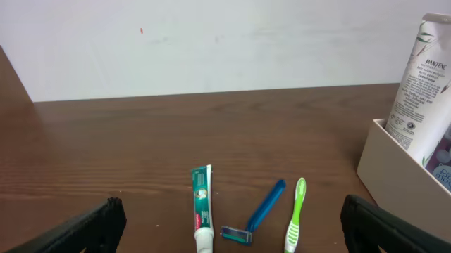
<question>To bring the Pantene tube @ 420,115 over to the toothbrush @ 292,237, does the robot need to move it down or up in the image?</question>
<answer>Down</answer>
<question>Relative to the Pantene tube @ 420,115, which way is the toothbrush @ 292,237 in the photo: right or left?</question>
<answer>Left</answer>
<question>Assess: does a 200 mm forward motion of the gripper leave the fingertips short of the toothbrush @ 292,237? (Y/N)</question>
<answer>N</answer>
